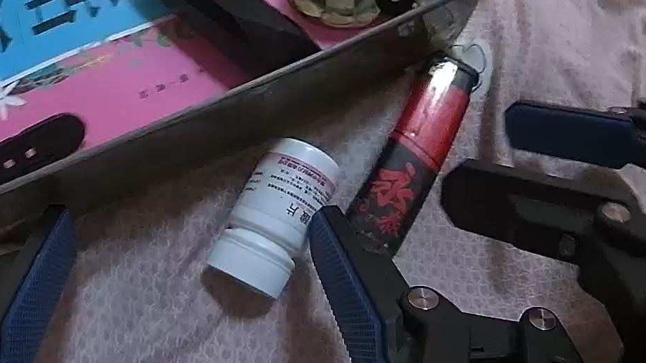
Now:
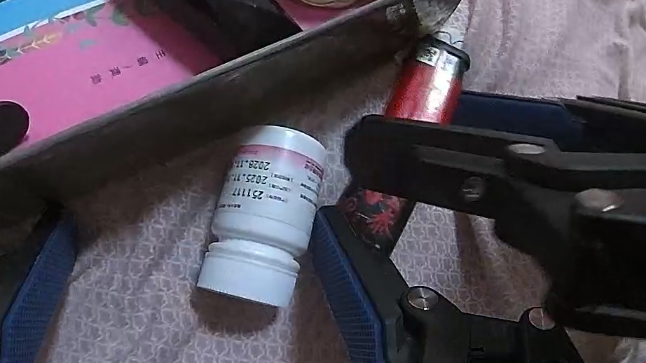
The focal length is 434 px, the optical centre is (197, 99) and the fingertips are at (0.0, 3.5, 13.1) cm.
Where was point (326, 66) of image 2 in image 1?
[343, 80]
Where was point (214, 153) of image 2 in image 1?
[245, 159]
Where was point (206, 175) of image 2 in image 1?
[237, 178]
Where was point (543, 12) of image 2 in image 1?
[556, 23]
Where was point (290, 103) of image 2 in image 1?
[312, 114]
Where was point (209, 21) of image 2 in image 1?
[241, 43]
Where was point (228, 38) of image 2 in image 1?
[257, 57]
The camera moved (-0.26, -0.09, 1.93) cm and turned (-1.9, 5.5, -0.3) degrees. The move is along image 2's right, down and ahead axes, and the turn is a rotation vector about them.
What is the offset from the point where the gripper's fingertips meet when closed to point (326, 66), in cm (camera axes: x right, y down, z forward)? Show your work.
Match in image 1: (343, 80)
Lens distortion: too large to triangulate
Depth ≈ 12.0 cm
Right of the camera ≈ 3.7 cm
Down from the camera ≈ -1.0 cm
From the fingertips = (right, down, depth) - fingertips = (3.7, -1.0, 12.0) - (0.0, 3.5, 13.1) = (3.7, -4.5, -1.1) cm
Between the fingers? no
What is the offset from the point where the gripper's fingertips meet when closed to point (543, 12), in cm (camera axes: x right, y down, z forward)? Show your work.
Match in image 1: (556, 23)
Lens distortion: too large to triangulate
Depth ≈ 15.6 cm
Right of the camera ≈ 16.6 cm
Down from the camera ≈ -4.2 cm
From the fingertips = (right, down, depth) - fingertips = (16.6, -4.2, 15.6) - (0.0, 3.5, 13.1) = (16.6, -7.7, 2.5) cm
Between the fingers? no
